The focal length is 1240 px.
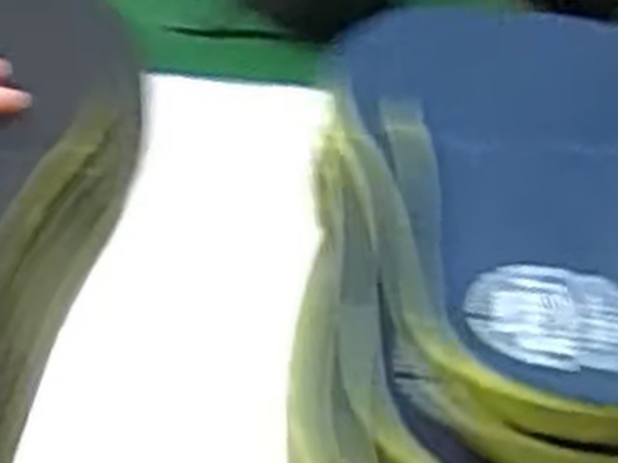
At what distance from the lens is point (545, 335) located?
0.315m

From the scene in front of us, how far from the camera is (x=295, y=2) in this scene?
2.113 feet

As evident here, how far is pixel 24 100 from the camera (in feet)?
1.683

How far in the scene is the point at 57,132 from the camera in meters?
0.489

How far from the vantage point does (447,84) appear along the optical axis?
1.478 feet

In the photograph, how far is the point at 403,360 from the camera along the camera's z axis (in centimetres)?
33.7

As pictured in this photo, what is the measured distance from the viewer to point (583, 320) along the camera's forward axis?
31.9cm
